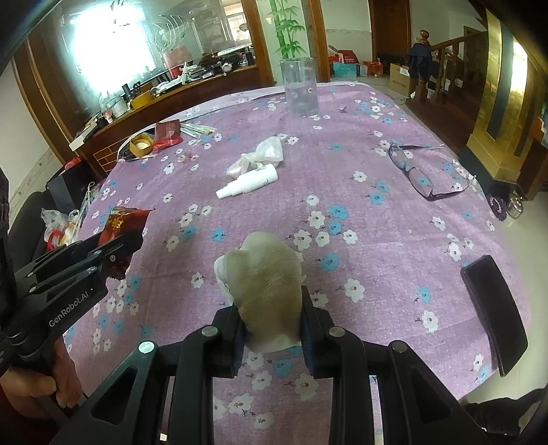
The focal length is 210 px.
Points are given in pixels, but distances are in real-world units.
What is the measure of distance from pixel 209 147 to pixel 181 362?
0.47 meters

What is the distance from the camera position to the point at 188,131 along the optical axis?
53.0 cm

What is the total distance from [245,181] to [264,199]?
45mm

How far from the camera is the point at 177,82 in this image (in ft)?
2.28

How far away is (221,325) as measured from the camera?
0.08m

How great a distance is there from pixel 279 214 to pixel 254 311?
0.686 feet

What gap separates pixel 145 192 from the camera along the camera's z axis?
39.3cm

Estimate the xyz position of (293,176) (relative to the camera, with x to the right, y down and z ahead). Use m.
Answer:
(0.038, -0.098, 0.330)

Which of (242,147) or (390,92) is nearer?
(242,147)

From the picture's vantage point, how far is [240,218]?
0.979ft

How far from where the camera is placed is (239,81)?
69.9cm

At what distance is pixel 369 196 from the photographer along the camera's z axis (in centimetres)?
28.1

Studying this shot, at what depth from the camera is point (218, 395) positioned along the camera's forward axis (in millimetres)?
165

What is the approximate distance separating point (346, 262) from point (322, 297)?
51 millimetres

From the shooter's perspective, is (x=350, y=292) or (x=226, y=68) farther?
(x=226, y=68)

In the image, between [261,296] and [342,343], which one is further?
[261,296]

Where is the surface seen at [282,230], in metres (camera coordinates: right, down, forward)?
(0.016, -0.008, 0.273)

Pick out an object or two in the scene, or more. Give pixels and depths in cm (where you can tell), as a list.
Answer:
- crumpled white-beige tissue wad (263, 281): 9.8 cm
- black phone (493, 308)
